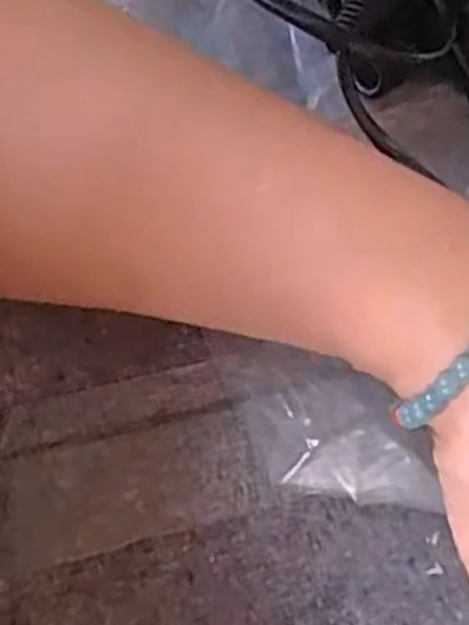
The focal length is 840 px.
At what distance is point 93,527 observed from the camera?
0.807 ft

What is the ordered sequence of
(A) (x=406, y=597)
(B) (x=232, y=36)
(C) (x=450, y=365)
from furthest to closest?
1. (B) (x=232, y=36)
2. (A) (x=406, y=597)
3. (C) (x=450, y=365)

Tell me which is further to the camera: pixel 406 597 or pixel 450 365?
pixel 406 597

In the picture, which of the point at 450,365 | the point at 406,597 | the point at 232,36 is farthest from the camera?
the point at 232,36

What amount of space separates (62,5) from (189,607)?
0.16 metres

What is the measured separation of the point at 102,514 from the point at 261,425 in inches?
1.95

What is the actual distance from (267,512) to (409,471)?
0.04 m

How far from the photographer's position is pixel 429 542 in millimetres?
241

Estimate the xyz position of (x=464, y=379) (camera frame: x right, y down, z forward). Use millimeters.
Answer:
(48, 14, 175)

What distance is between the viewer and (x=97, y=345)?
0.26 m

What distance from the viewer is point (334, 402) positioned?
0.24m

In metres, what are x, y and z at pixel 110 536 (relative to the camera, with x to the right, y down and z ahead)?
(-0.033, 0.060, 0.245)

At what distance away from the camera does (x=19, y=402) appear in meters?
0.26

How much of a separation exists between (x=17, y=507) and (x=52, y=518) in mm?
11

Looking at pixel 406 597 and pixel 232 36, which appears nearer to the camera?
pixel 406 597

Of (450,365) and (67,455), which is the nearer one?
(450,365)

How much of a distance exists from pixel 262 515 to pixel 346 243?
95 millimetres

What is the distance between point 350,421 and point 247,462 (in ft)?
0.10

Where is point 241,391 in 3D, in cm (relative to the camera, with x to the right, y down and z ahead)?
(0.2, 2.2, 25.0)

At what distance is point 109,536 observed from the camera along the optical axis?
0.804 feet

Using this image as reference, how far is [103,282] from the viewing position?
0.692 ft

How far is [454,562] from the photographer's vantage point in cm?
23.9

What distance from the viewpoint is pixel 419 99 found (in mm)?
256
